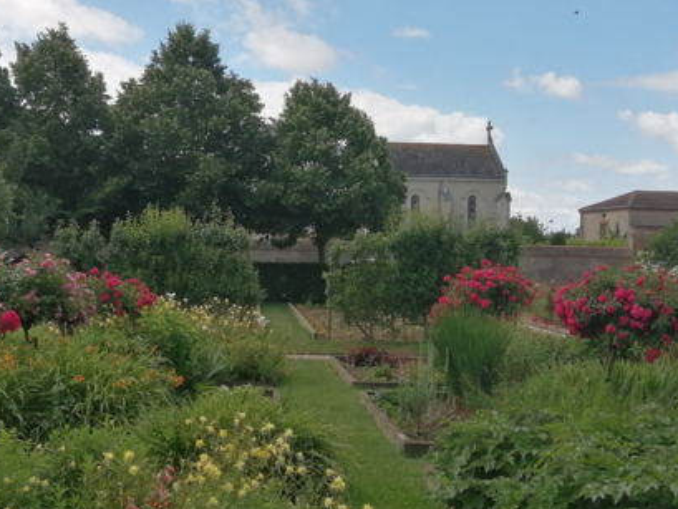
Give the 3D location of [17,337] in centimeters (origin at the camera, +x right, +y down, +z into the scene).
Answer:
(-340, 88, 1002)

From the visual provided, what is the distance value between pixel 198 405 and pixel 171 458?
77 cm

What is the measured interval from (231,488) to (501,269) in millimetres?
9026

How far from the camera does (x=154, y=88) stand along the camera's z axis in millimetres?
31354

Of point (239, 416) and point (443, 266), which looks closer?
point (239, 416)

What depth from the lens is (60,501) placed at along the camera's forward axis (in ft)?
16.9

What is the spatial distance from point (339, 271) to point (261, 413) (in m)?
11.7

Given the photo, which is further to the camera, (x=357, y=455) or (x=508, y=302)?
(x=508, y=302)

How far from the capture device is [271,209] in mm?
32295

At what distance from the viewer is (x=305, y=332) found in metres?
19.9

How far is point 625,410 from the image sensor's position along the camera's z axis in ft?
22.8

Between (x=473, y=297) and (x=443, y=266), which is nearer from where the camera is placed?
(x=473, y=297)

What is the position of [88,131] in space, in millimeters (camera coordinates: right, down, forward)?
(-8109, -3980, 30729)

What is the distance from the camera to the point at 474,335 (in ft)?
30.9

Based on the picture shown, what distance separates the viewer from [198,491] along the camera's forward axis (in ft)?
16.6

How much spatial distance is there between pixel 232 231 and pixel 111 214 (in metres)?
13.5

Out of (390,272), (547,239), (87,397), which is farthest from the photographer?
(547,239)

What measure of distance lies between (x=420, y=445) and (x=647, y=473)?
3919 mm

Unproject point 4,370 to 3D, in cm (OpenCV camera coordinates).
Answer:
(-271, 94, 768)

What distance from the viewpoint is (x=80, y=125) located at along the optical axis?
30.4m

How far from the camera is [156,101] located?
1227 inches

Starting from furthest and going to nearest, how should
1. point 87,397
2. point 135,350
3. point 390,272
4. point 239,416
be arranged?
point 390,272
point 135,350
point 87,397
point 239,416

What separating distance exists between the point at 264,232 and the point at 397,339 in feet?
50.0
